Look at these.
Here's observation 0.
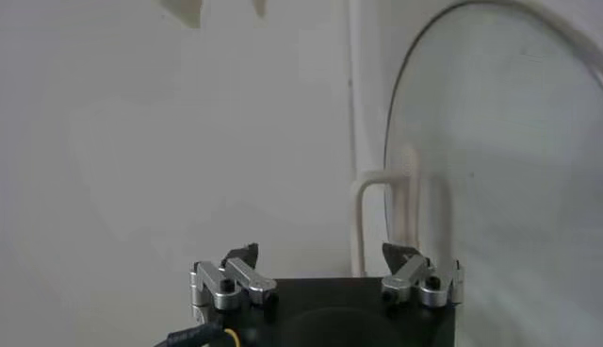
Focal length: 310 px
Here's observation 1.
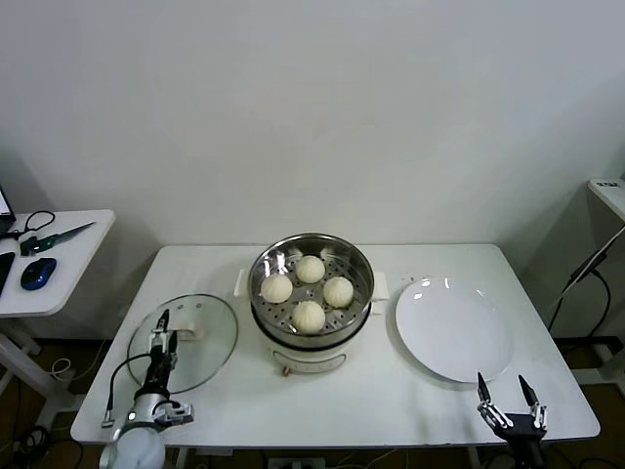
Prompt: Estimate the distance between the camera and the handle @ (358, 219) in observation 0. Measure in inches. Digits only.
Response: 9.6

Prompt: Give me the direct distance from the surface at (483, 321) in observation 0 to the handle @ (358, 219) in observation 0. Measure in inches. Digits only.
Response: 4.1

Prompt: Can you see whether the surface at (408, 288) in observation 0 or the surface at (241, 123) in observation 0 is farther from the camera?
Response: surface at (241, 123) in observation 0

